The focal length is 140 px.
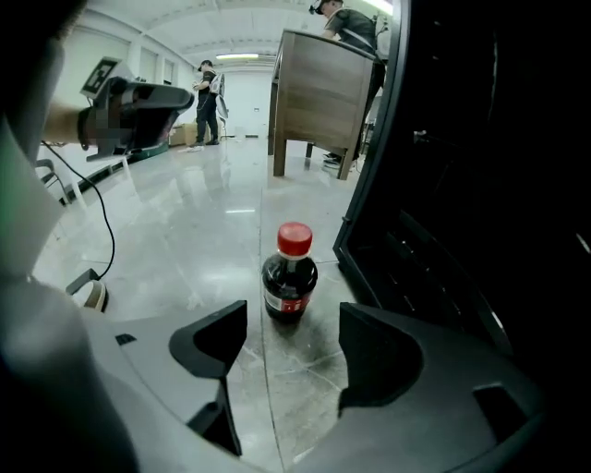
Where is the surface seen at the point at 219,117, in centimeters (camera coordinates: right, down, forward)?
(-203.3, -310.6, 280.3)

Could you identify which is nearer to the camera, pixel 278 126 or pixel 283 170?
pixel 278 126

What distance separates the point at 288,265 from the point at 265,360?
5.75 inches

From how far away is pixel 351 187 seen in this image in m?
0.747

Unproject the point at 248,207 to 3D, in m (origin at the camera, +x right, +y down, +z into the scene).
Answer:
(-0.156, -0.089, 0.450)

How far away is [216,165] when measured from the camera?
87.9 cm

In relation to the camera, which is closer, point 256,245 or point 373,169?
point 373,169

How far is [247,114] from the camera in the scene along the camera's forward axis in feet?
14.042

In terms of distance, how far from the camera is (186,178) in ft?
2.119

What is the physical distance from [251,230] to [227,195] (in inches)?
10.08

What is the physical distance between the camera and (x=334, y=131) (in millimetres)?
632

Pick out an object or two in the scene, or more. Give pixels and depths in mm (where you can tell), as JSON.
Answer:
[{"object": "bottle", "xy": [288, 278], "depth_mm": 149}, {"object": "fridge", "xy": [480, 186]}, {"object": "wooden desk", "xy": [323, 91]}, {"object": "black cable", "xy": [105, 218]}]

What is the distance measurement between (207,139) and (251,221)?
342.3cm

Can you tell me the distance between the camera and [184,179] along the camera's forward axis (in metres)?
0.636

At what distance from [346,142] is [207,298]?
2.976 ft

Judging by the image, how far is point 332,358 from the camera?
0.525 feet

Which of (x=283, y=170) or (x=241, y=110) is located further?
(x=241, y=110)

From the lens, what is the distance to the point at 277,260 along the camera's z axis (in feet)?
0.506
